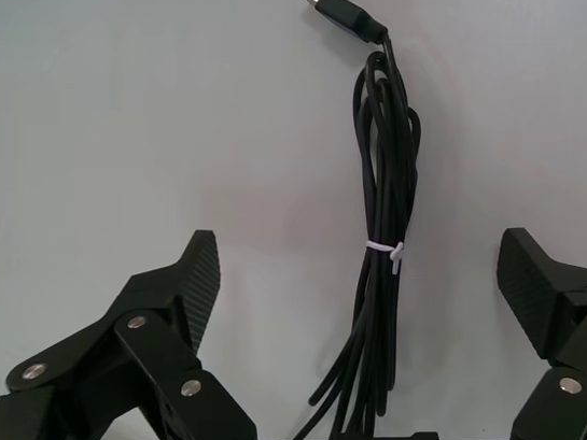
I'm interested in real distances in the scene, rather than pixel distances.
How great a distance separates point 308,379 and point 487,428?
0.223ft

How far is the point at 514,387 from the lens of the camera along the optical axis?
16.0 centimetres

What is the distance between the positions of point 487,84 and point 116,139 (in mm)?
153

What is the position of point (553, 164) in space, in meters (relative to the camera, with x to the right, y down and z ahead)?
(0.089, -0.019, 0.153)

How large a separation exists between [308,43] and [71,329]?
164 mm

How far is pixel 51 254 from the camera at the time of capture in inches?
8.75

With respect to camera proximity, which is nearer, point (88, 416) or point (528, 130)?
point (88, 416)

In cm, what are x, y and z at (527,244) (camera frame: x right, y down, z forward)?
(7.0, 0.7, 13.6)

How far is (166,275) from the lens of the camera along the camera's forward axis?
0.131 meters

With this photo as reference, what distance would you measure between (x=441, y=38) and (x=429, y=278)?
0.284 ft

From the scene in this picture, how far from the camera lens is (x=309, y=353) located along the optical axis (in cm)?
18.4

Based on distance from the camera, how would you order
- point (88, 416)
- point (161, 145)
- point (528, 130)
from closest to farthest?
point (88, 416) → point (528, 130) → point (161, 145)

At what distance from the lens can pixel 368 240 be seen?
0.164 metres

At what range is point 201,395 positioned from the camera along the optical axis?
8.5 cm

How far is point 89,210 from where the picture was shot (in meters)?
0.214

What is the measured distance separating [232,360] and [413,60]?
0.137 m

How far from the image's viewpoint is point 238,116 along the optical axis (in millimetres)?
190

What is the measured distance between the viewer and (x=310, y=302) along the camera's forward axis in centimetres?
18.3

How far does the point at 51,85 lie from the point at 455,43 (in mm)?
177

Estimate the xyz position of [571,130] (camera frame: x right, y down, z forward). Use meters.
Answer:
(0.094, -0.030, 0.151)

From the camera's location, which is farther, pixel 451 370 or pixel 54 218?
pixel 54 218

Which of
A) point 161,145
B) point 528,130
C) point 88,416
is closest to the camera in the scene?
point 88,416
